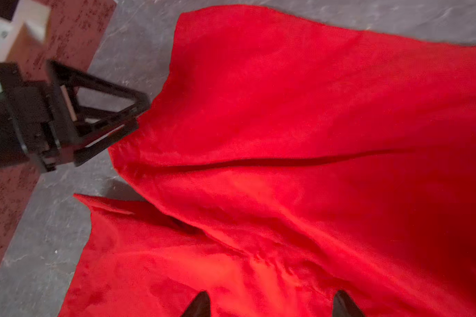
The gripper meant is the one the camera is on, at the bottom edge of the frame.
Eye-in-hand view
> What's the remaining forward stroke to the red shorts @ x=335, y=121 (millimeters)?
159
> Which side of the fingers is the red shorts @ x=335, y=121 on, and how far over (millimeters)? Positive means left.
-67
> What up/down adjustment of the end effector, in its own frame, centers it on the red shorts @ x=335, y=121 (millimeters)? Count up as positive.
27
